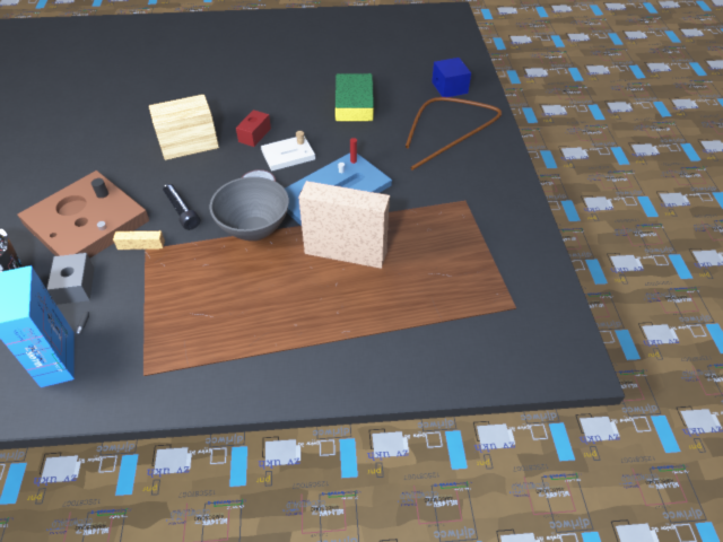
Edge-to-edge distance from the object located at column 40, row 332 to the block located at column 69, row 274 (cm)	5.5 cm
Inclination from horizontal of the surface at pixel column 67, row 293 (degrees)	89 deg
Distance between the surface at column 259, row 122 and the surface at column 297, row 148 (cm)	9.1 cm
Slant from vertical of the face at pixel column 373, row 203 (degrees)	89 deg
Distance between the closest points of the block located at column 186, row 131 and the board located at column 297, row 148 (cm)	8.3 cm
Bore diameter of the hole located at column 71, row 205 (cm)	4.9 cm
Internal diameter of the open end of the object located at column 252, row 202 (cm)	11.7 cm
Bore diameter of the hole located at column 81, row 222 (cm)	2.1 cm
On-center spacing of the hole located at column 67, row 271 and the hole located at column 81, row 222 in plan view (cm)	11.6 cm
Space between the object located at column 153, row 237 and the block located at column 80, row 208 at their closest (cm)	0.8 cm
